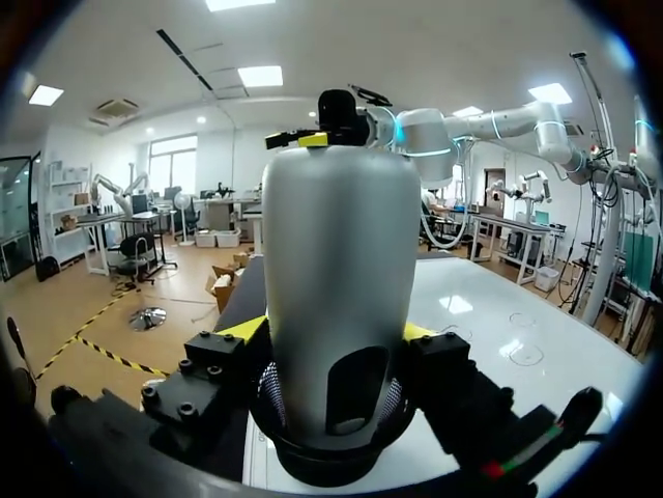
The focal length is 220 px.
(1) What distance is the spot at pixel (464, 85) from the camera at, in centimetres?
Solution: Roughly 207cm from the viewpoint.
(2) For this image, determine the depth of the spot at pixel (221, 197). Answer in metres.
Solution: That's 3.86m.
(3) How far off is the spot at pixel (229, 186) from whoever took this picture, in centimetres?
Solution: It's roughly 475cm from the lens.
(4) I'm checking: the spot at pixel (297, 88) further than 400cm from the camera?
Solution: no
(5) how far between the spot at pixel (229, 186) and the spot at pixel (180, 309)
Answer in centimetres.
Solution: That's roughly 394cm.
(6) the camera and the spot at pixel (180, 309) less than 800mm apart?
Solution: no
